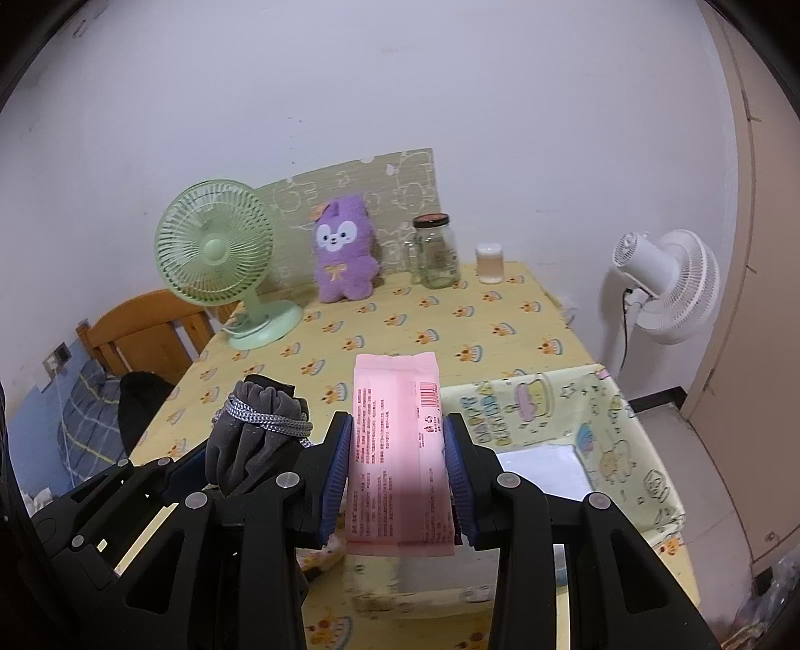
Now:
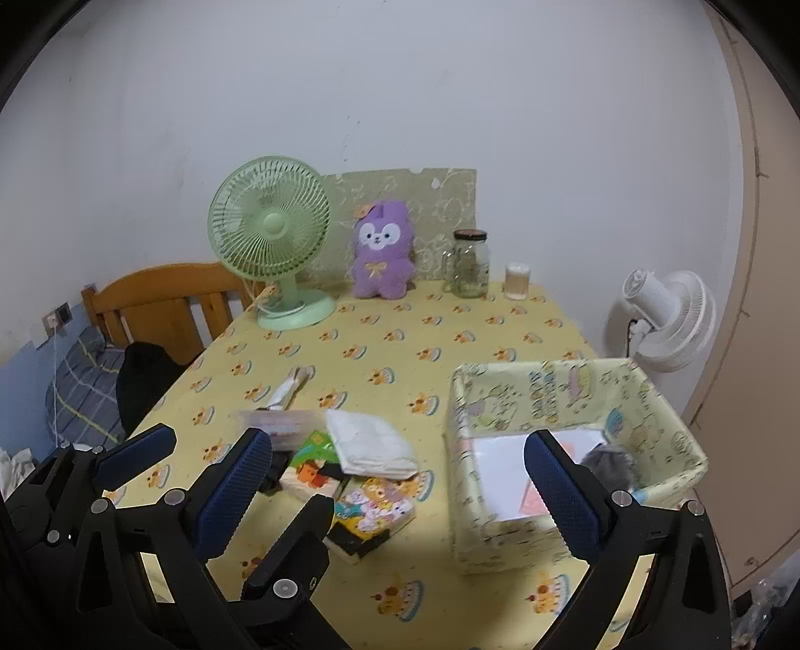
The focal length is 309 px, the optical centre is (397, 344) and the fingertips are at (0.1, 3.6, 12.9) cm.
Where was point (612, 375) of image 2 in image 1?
[577, 387]
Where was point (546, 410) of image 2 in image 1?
[494, 433]
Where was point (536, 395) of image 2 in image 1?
[475, 420]
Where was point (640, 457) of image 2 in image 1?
[609, 488]
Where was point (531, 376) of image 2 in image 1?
[464, 401]
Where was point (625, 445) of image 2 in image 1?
[595, 471]
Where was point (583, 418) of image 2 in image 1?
[546, 435]
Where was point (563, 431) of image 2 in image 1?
[521, 451]
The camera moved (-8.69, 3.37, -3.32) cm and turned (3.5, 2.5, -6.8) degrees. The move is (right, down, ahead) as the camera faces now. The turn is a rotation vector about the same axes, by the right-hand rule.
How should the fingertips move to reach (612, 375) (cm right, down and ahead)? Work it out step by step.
Match in image 1: (577, 387)
Lens distortion: too large to triangulate
Depth ~ 25.7 cm
Right of the camera ~ 21.8 cm
Down from the camera ~ 3.2 cm
From the fingertips = (right, down, depth) - fingertips = (21.8, 3.2, 25.7) - (0.1, 3.6, 12.9) = (21.7, -0.4, 12.8) cm
Between the fingers? no
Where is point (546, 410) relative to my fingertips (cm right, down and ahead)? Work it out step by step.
Match in image 1: (494, 433)
Lens distortion: too large to triangulate
Depth ~ 27.5 cm
Right of the camera ~ 14.7 cm
Down from the camera ~ 6.5 cm
From the fingertips = (right, down, depth) - fingertips = (14.7, 6.5, 27.5) - (0.1, 3.6, 12.9) = (14.6, 2.9, 14.6) cm
Between the fingers? no
